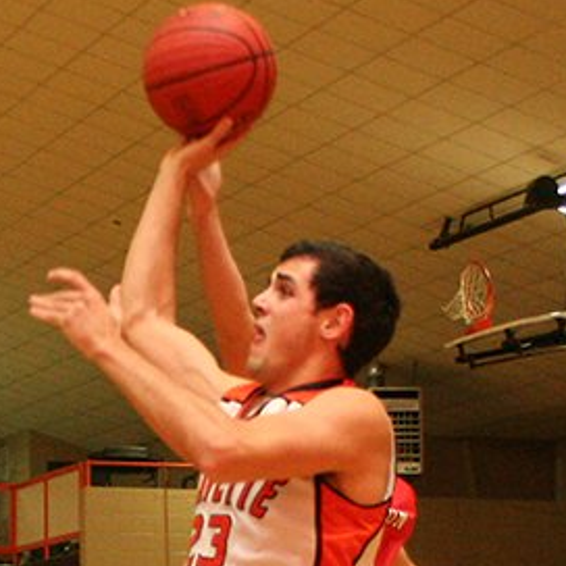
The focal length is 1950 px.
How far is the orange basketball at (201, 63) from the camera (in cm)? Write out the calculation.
Edges: (199, 2), (199, 138)
Actual size ≈ 26.5 cm
Size in pixels = 138 - 2 = 136 px
Distance = focal length * actual size / size in pixels = 1950 * 26.5 / 136 = 380.0 cm
